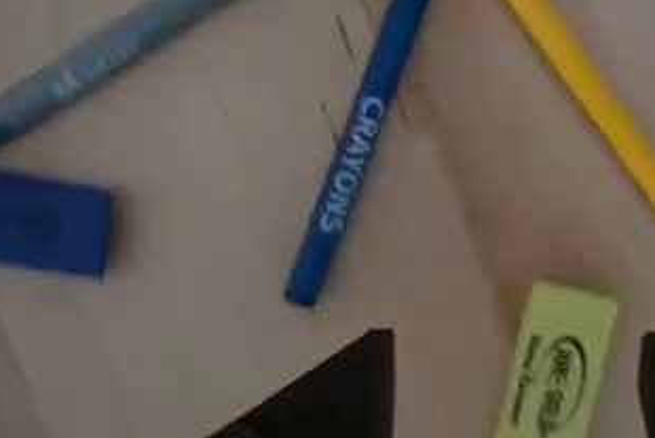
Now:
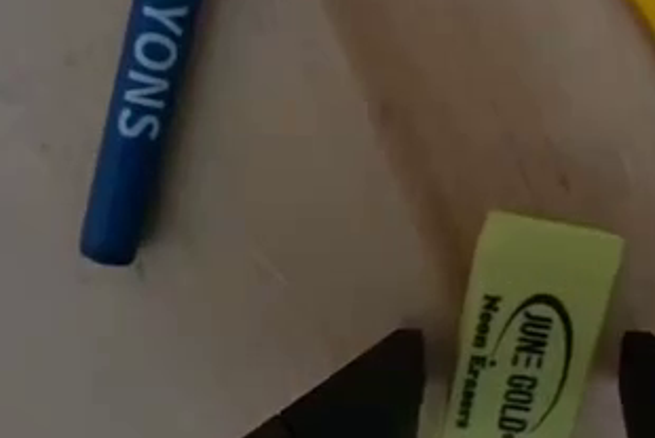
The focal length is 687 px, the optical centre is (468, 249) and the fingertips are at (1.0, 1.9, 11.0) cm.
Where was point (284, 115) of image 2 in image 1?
[411, 222]
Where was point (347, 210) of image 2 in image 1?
[447, 281]
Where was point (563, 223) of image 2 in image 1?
[581, 289]
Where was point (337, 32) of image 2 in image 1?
[445, 175]
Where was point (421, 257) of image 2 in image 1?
[492, 313]
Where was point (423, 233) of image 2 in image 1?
[494, 297]
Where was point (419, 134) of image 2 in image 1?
[492, 235]
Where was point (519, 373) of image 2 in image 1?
[551, 389]
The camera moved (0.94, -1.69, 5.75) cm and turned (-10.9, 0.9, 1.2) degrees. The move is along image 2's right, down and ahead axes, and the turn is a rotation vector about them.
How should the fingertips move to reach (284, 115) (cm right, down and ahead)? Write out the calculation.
Match in image 1: (411, 222)
Lens distortion: small
Without the rotation = (411, 222) rotated by (10.9, -0.9, -1.2) degrees = (396, 90)
Shift in x = 396 − 284 = 112 px
Pixels from centre = 396 − 468 = -72 px
Depth = (focal length × move right − pixels from centre × move ahead) / shift = (687 × 0.94 − (-72) × 5.75) / 112 = (645.78 − (-414)) / 112 = 1059.78 / 112 = 9.5 cm
Right of the camera = (x − centre x) × depth / focal length = (284 − 468) × 9.5 / 687 = -2.5 cm
Down from the camera = (y − centre y) × depth / focal length = (115 − 249) × 9.5 / 687 = -1.9 cm
From the fingertips = (right, down, depth) − fingertips = (-2.5, -1.9, 9.5) − (1.0, 1.9, 11.0) = (-3.5, -3.8, -1.5) cm
Between the fingers? no
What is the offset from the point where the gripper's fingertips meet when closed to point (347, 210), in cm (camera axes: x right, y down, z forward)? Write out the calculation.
Match in image 1: (447, 281)
Lens distortion: small
Without the rotation = (447, 281) rotated by (10.9, -0.9, -1.2) degrees = (435, 150)
Shift in x = 435 − 347 = 88 px
Pixels from centre = 435 − 468 = -33 px
Depth = (focal length × move right − pixels from centre × move ahead) / shift = (687 × 0.94 − (-33) × 5.75) / 88 = (645.78 − (-189.75)) / 88 = 835.53 / 88 = 9.5 cm
Right of the camera = (x − centre x) × depth / focal length = (347 − 468) × 9.5 / 687 = -1.7 cm
Down from the camera = (y − centre y) × depth / focal length = (210 − 249) × 9.5 / 687 = -0.5 cm
From the fingertips = (right, down, depth) − fingertips = (-1.7, -0.5, 9.5) − (1.0, 1.9, 11.0) = (-2.7, -2.4, -1.5) cm
Between the fingers? no
